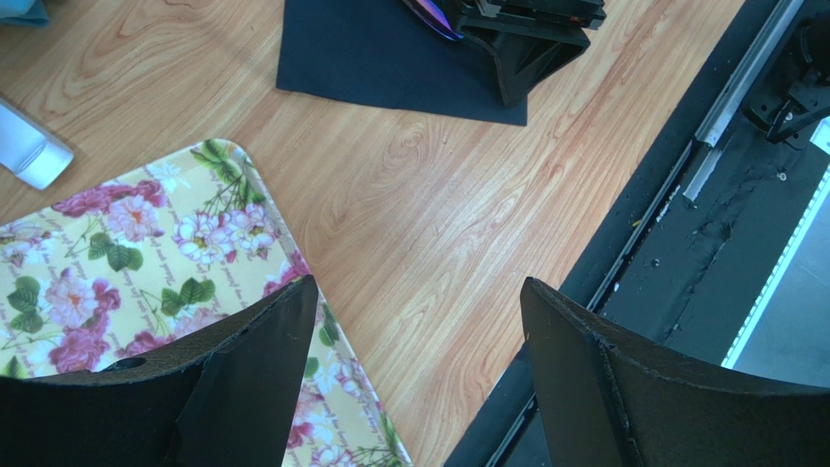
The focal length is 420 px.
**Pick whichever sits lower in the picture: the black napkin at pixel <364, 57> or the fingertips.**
the fingertips

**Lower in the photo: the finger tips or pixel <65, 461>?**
pixel <65, 461>

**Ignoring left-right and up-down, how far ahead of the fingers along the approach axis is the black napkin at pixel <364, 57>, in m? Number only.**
0.235

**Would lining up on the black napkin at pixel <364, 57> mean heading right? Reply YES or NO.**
NO

